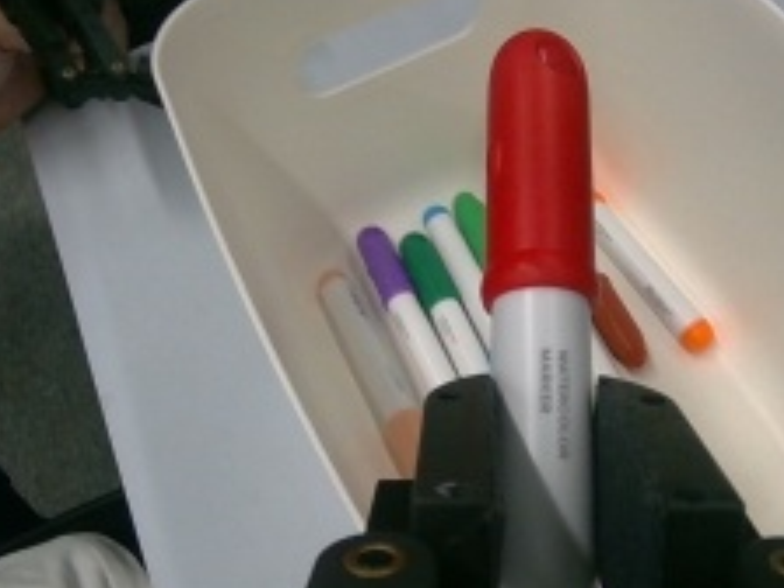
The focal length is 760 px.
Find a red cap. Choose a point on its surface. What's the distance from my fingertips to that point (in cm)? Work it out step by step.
Where the fingertips would meet: at (528, 426), depth ≈ 11.2 cm
Red cap: at (537, 201), depth ≈ 10.5 cm
Ahead = object depth − fingertip depth = 10.5 − 11.2 = -0.7 cm
Right of the fingertips ≈ 0.1 cm
Down from the fingertips ≈ -3.1 cm
Straight-line distance = √(ahead² + right² + down²) = √((-0.7)² + 0.1² + (-3.1)²) = 3.2 cm
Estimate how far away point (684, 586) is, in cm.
7.1
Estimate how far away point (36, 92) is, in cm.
43.6
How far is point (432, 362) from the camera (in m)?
0.33
